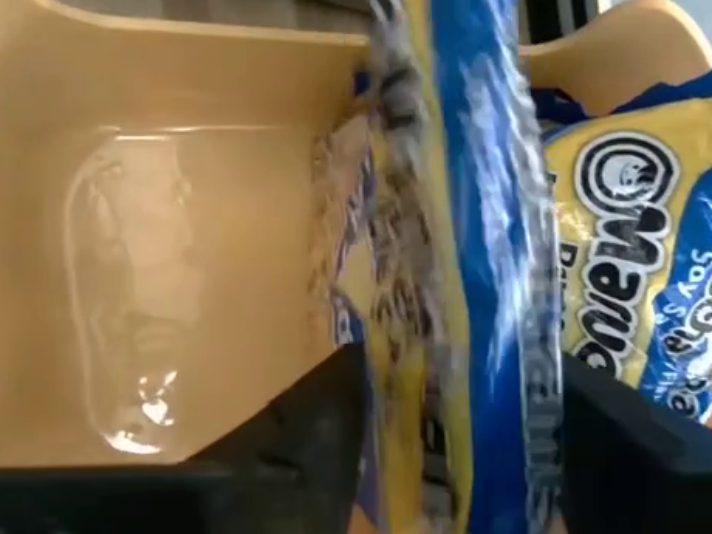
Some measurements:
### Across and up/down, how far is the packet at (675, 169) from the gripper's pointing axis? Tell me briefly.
It's 0.05 m right and 0.04 m up.

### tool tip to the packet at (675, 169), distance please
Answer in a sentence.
Right now, the packet at (675, 169) is 0.06 m from the gripper tips.

